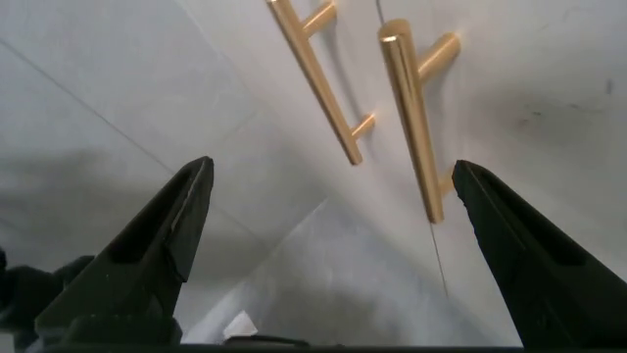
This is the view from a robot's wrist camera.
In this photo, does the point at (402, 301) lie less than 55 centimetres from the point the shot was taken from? no
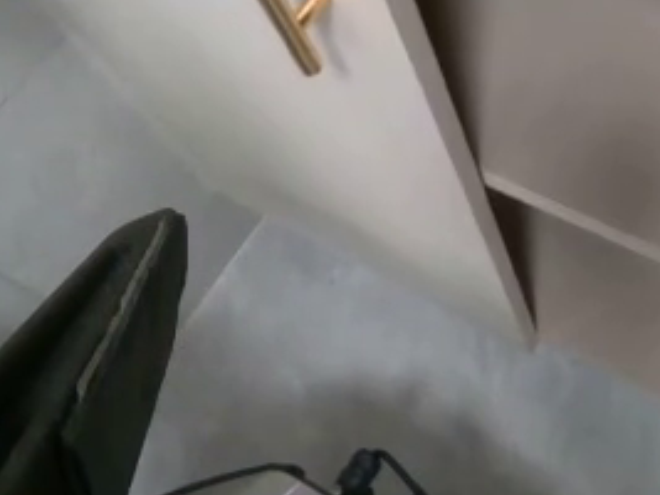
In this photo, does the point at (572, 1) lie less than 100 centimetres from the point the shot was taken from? yes
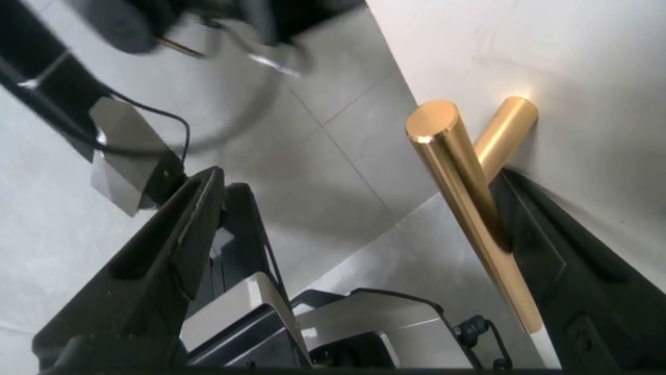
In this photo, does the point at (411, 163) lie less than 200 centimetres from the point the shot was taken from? yes
